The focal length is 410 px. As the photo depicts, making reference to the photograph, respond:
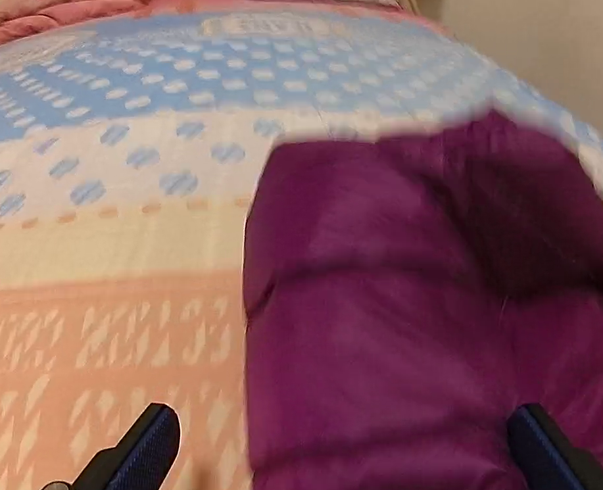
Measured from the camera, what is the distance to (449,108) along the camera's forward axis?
1.588 feet

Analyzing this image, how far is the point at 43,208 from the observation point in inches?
10.29

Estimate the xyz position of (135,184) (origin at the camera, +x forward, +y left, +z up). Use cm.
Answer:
(28.8, 12.6, 4.8)

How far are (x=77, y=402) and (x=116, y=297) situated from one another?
0.215 ft

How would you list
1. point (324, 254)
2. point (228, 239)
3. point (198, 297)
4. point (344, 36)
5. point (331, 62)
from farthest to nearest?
point (344, 36)
point (331, 62)
point (228, 239)
point (198, 297)
point (324, 254)

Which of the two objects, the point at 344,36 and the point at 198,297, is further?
the point at 344,36

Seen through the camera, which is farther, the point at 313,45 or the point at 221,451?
the point at 313,45

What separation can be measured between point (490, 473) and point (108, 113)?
0.45 m

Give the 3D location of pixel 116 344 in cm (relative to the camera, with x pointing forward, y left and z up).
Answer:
(18.1, 9.3, -4.7)

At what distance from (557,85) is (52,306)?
1.93 meters

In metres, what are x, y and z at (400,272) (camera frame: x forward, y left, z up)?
(0.127, -0.032, -0.009)

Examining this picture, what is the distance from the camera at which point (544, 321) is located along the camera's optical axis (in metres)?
0.14

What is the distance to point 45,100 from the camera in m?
0.43

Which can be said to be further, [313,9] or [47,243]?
[313,9]

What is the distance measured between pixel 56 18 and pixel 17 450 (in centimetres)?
125.2

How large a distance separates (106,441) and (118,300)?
0.268 ft

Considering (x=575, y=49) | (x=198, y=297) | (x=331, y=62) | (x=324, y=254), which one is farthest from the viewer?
(x=575, y=49)

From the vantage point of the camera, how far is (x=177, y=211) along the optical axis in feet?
0.87

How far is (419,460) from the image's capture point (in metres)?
0.08

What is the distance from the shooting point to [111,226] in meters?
0.25

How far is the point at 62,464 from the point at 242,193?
0.21m

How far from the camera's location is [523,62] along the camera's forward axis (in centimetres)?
164.4

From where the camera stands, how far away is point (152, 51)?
1.916 feet
